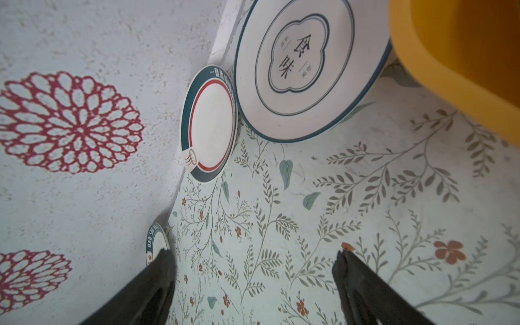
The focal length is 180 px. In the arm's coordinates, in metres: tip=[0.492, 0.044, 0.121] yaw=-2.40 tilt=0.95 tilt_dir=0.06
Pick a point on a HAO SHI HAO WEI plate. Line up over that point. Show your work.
HAO SHI HAO WEI plate: pixel (313, 49)
Going straight down, the gripper lands at: (339, 223)
Gap right in the image ≈ -0.017 m
Gap up in the image ≈ 0.158 m
Image right, in the arm's axes = (cos(yaw), sin(yaw)) = (cos(-2.40), sin(-2.40)) = (-0.737, -0.675)
Image up, in the arm's axes = (-sin(yaw), cos(yaw)) = (0.675, -0.737)
Move = gap right × image right + gap up × image up = -0.017 × (-0.737, -0.675) + 0.158 × (0.675, -0.737) = (0.119, -0.105) m
Goal = tip + move = (0.492, 0.044) + (0.119, -0.105) = (0.611, -0.061) m
Length of the move = √(0.119² + (-0.105)²) = 0.159 m
Already lined up (within 0.02 m)? 0.159 ≥ 0.02, so no
